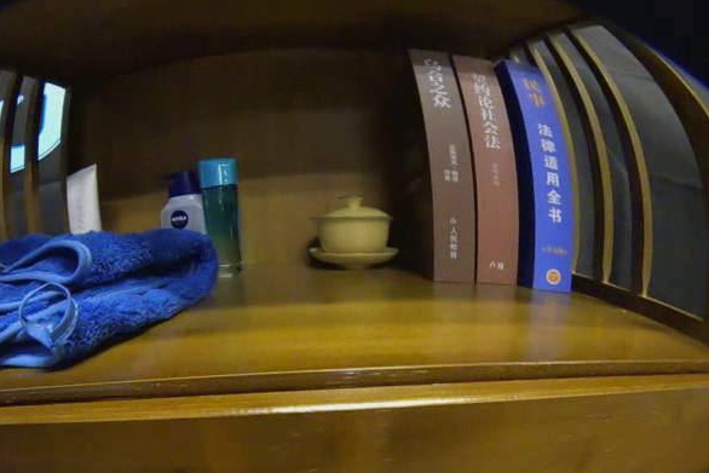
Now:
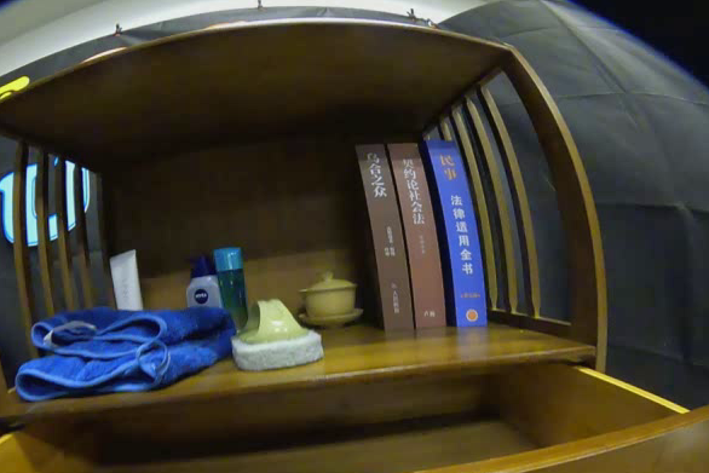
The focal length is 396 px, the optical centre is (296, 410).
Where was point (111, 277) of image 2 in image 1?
[66, 199]
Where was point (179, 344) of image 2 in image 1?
[115, 284]
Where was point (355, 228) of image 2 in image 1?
[395, 152]
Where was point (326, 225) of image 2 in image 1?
[356, 145]
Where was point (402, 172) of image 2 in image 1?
[471, 86]
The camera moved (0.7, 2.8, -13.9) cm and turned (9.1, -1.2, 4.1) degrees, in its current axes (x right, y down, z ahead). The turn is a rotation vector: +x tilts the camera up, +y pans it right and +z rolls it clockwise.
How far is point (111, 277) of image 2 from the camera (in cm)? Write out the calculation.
Same point in image 1: (66, 199)
Lens distortion: too large to triangulate
Estimated depth ≈ 49.7 cm
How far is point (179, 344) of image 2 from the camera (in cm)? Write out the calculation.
Same point in image 1: (115, 284)
Lens distortion: too large to triangulate
Estimated depth ≈ 33.6 cm
